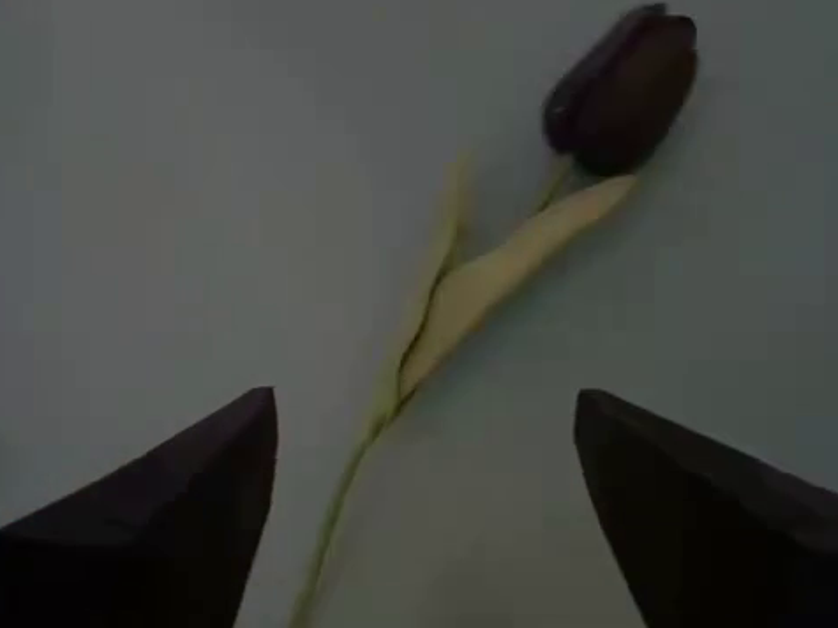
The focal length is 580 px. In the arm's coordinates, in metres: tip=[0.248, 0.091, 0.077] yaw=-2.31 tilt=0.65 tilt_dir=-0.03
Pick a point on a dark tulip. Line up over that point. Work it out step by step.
Dark tulip: pixel (623, 85)
Where the gripper would land: (524, 398)
Offset right in the picture ≈ 0.035 m
Offset up in the picture ≈ 0.085 m
Picture right, in the arm's axes = (cos(yaw), sin(yaw)) = (cos(-2.31), sin(-2.31)) = (-0.674, -0.739)
Picture up, in the arm's axes = (-sin(yaw), cos(yaw)) = (0.739, -0.674)
Move = offset right × picture right + offset up × picture up = 0.035 × (-0.674, -0.739) + 0.085 × (0.739, -0.674) = (0.039, -0.083) m
Target = tip + move = (0.248, 0.091) + (0.039, -0.083) = (0.287, 0.008) m
Length of the move = √(0.039² + (-0.083)²) = 0.092 m
Lined up before moving (within 0.02 m)? 0.092 ≥ 0.02, so no
